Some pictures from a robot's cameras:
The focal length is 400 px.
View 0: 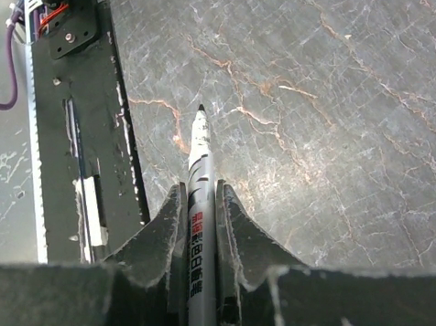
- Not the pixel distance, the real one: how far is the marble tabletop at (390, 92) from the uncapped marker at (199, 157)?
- 20.1 centimetres
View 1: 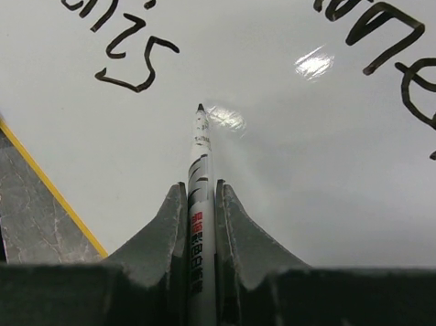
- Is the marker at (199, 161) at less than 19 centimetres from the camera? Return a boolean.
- True
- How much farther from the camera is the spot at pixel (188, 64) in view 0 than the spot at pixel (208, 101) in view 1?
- 18.5 centimetres
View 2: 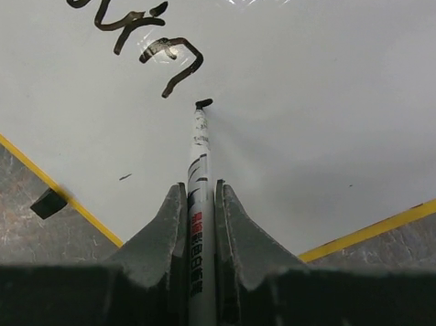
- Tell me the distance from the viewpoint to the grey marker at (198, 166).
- 14.8 centimetres
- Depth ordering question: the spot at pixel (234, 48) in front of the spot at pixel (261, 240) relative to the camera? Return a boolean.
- False
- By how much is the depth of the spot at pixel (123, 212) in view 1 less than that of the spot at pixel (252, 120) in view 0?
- 8.2 centimetres
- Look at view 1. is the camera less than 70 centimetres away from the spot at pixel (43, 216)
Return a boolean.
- True
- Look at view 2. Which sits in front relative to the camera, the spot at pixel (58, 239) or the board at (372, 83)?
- The board at (372, 83)
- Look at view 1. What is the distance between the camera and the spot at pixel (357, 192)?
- 17.8 centimetres
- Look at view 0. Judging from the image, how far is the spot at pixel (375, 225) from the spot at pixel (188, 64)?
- 22.0 centimetres
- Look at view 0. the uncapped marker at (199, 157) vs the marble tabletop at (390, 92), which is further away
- The marble tabletop
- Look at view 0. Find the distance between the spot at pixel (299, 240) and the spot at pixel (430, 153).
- 10.9 centimetres
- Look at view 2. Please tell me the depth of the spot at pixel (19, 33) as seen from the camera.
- 19.5 centimetres
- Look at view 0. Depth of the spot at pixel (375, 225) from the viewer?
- 27.6 centimetres
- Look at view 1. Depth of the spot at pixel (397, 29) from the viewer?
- 14.6 centimetres
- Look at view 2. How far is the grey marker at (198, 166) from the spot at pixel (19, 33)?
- 12.4 centimetres
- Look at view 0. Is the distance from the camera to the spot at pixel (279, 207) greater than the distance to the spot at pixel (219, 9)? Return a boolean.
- False
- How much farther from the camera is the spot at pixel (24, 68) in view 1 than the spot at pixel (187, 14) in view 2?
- 7.9 centimetres
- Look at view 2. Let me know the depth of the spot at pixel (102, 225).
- 26.3 centimetres
